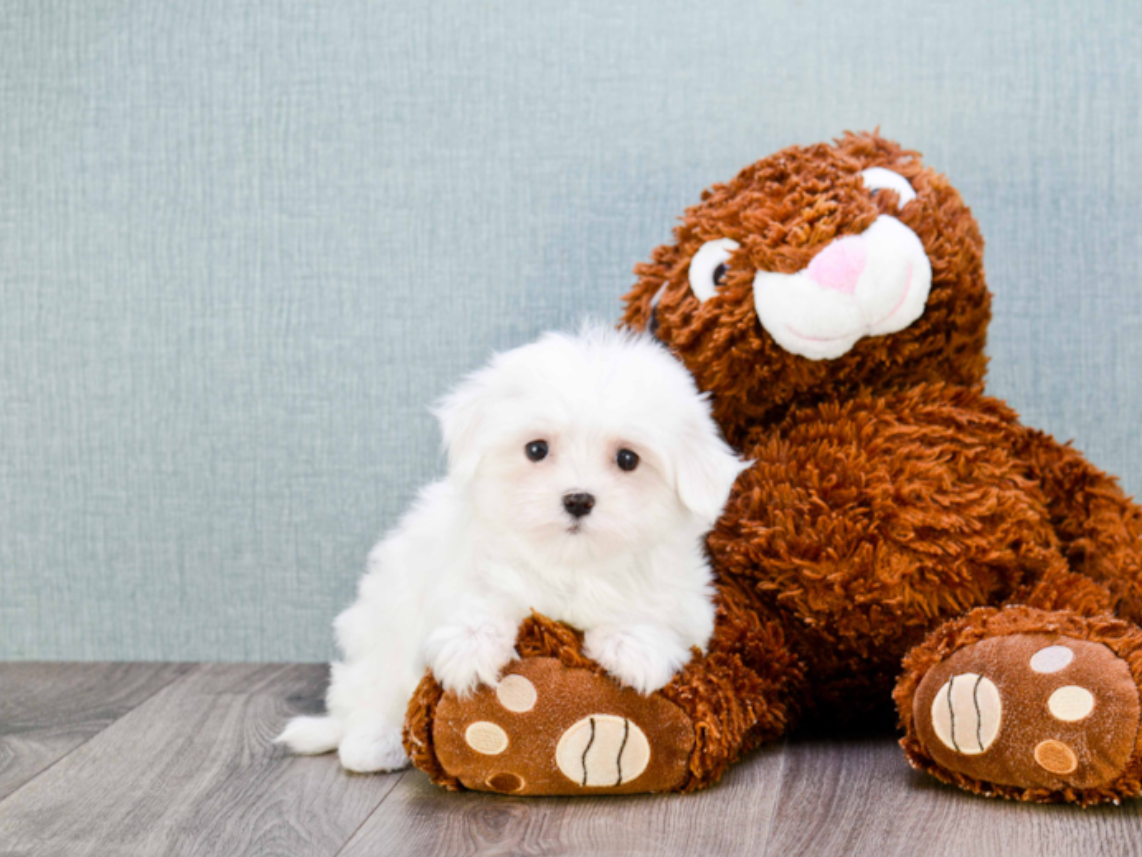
camera range gap the point at (103,492) over the white puppy near (538,535) (m) = 0.35
larger camera distance the brown teddy bear near (867,524) or the point at (17,227) = point at (17,227)
est. distance the white puppy near (538,535) to the brown teddy bear near (867,524) (m) = 0.19
depth to the point at (687,298) (m) = 1.15
depth reading for the point at (1070,740) (m) = 1.01
